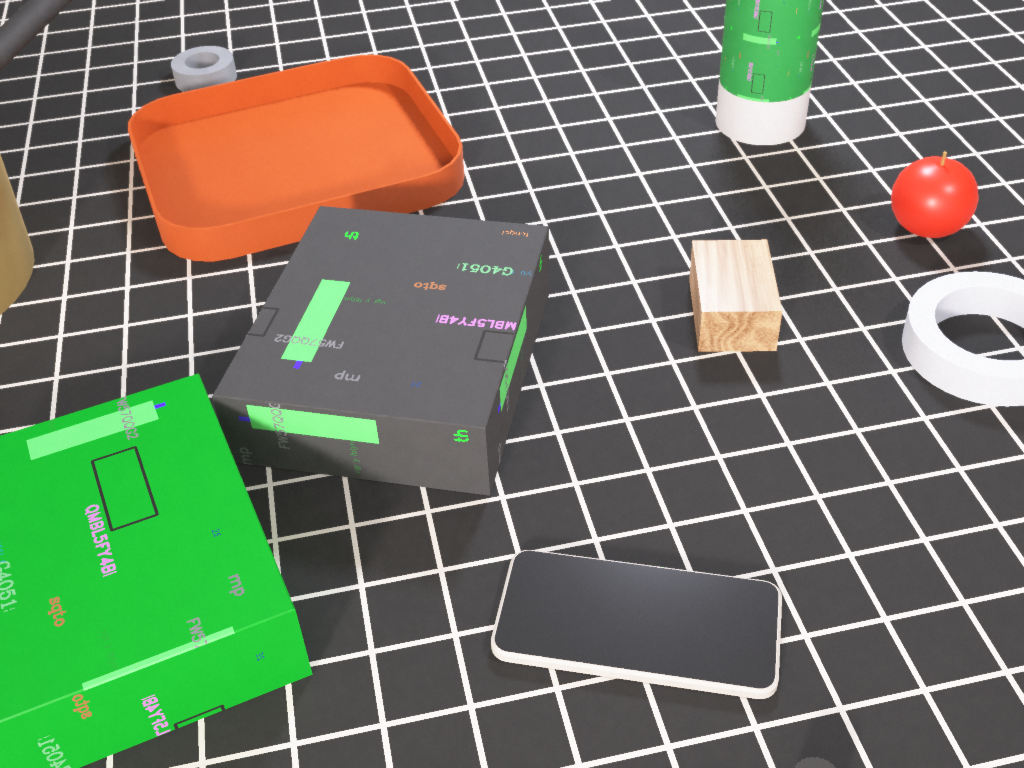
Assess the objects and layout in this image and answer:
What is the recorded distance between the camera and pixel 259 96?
1.064 m

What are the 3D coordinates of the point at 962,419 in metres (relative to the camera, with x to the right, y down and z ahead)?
(0.284, 0.022, 0.747)

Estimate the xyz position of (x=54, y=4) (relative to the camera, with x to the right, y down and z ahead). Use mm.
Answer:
(-365, -303, 946)

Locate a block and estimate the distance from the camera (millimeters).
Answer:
(734, 296), 791 millimeters

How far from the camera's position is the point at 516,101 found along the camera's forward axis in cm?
106.1

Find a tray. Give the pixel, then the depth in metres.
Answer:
(291, 154), 1.004 metres

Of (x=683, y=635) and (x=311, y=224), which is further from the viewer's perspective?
(x=311, y=224)

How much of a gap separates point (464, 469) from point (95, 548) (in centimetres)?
21.0

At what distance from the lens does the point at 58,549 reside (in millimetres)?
621

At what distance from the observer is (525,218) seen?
92.7 centimetres

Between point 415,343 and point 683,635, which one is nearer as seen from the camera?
point 683,635

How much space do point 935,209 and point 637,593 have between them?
0.394 meters

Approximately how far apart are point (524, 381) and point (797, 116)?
14.67 inches

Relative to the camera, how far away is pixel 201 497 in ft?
2.113

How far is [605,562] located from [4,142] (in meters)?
0.700

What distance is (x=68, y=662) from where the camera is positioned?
1.865 ft

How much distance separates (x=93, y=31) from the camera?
1.197m

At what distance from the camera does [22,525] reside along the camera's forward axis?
2.080ft
